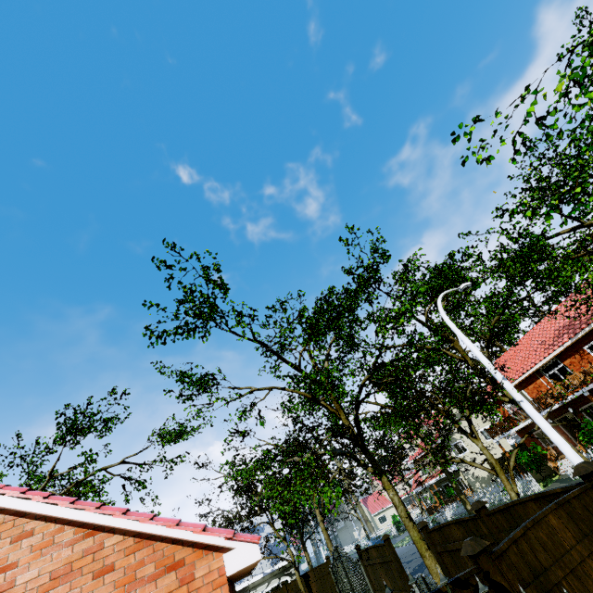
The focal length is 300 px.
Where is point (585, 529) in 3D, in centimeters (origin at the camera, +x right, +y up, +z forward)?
(400, -323, 411)

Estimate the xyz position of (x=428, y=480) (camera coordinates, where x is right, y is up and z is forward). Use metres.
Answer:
(15.67, -21.83, 35.19)

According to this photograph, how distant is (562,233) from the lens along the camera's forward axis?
52.2ft

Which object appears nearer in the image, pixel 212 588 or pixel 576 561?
pixel 576 561

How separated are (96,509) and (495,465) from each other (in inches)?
432

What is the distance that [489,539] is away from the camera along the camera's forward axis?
6652 mm

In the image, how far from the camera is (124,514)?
5.41 metres

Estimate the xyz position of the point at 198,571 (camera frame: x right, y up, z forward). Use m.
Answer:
(-1.71, -4.80, 5.18)

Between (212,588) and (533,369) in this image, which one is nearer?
(212,588)

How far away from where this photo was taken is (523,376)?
2539cm

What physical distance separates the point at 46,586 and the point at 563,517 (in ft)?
26.3

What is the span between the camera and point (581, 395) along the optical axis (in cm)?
2234

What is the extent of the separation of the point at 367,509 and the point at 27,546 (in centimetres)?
7473

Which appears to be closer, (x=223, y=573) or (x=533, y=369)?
(x=223, y=573)

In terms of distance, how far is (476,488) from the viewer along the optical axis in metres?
31.3

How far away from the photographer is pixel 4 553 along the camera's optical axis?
5.01 meters

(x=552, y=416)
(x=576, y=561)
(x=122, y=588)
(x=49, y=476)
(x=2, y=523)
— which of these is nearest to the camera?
(x=576, y=561)

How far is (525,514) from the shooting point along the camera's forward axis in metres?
5.78

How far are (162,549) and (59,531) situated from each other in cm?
186

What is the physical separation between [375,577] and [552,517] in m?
12.3

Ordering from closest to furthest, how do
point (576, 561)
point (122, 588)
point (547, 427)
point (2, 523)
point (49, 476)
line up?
point (576, 561) → point (122, 588) → point (2, 523) → point (547, 427) → point (49, 476)

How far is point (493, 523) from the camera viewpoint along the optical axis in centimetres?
652

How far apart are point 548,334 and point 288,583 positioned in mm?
26914
